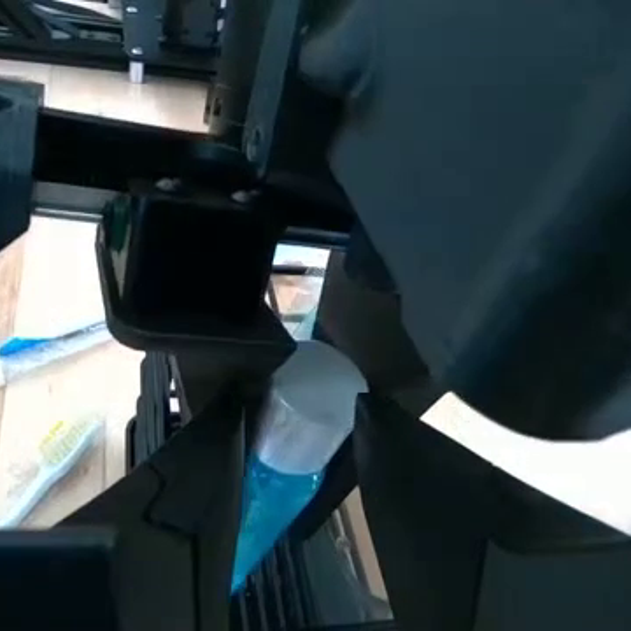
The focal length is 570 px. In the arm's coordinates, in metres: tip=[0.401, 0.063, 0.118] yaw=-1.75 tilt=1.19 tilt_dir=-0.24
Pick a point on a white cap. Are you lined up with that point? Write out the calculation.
White cap: at (312, 397)
Going straight down, the gripper lands at: (301, 414)
Error right in the image ≈ 0.003 m
Error up in the image ≈ 0.006 m
Image right, in the arm's axes = (cos(yaw), sin(yaw)) = (cos(-1.75), sin(-1.75)) = (-0.178, -0.984)
Image up, in the arm's axes = (-sin(yaw), cos(yaw)) = (0.984, -0.178)
Move = error right × image right + error up × image up = 0.003 × (-0.178, -0.984) + 0.006 × (0.984, -0.178) = (0.005, -0.004) m
Target = tip + move = (0.401, 0.063) + (0.005, -0.004) = (0.406, 0.059) m
Distance to move = √(0.005² + (-0.004)²) = 0.006 m
Lined up (within 0.02 m)? 0.006 < 0.02, so yes
